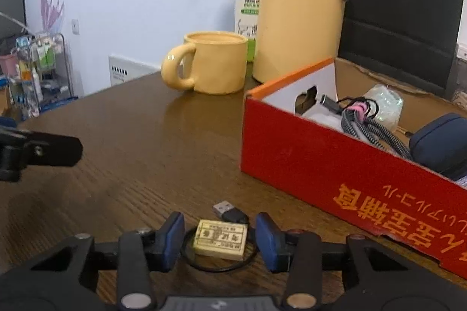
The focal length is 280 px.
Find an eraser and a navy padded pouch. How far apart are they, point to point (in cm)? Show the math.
Eraser: pixel (216, 238), depth: about 16.9 cm
Navy padded pouch: pixel (451, 146), depth: about 15.1 cm
Offset in the image plane: about 17.8 cm
Depth offset = 16.9 - 15.1 = 1.8 cm
Straight-line distance = sqrt(offset in the image plane^2 + depth offset^2) = sqrt(17.8^2 + 1.8^2) = 17.9 cm
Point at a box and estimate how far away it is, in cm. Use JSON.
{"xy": [380, 192], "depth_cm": 16.7}
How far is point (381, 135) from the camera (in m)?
0.254
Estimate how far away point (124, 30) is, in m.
1.055
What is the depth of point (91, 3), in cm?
113.7
